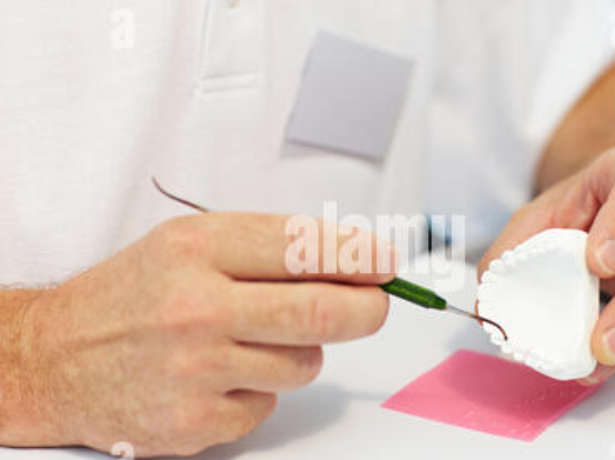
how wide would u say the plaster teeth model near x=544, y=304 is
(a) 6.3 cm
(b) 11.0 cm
a
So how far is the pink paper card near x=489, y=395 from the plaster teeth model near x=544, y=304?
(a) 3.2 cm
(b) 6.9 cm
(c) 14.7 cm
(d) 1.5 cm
b
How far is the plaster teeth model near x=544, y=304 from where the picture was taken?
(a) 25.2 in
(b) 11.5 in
a
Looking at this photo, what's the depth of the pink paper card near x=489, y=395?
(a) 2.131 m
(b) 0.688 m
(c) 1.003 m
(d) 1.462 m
b
